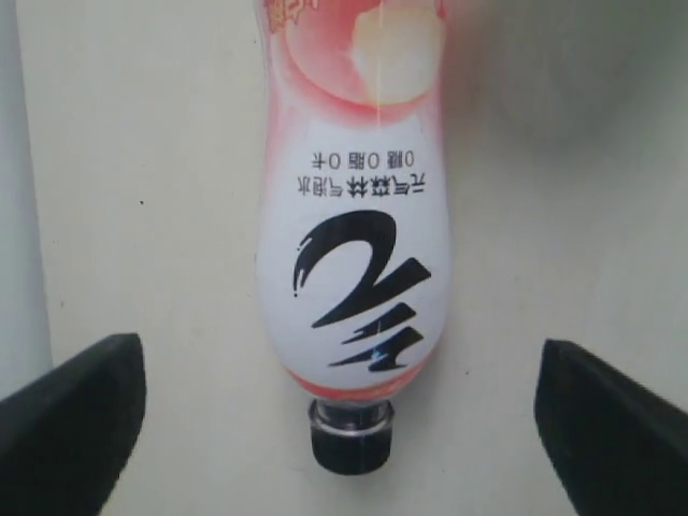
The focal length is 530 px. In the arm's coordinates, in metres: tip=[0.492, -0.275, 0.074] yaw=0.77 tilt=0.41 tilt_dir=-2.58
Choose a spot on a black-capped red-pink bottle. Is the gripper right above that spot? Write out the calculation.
Black-capped red-pink bottle: at (355, 259)
Spot straight below the gripper: (398, 312)
Error right in the image ≈ -0.012 m
Error up in the image ≈ 0.016 m
Image right, in the arm's axes = (cos(yaw), sin(yaw)) = (cos(0.77), sin(0.77)) = (0.718, 0.696)
Image up, in the arm's axes = (-sin(yaw), cos(yaw)) = (-0.696, 0.718)
Move = error right · image right + error up · image up = -0.012 · (0.718, 0.696) + 0.016 · (-0.696, 0.718) = (-0.020, 0.003) m
Target = tip + move = (0.492, -0.275) + (-0.020, 0.003) = (0.472, -0.272) m
Distance to move = √((-0.020)² + 0.003²) = 0.02022 m
Lined up (within 0.02 m)? 0.02022 ≥ 0.02, so no
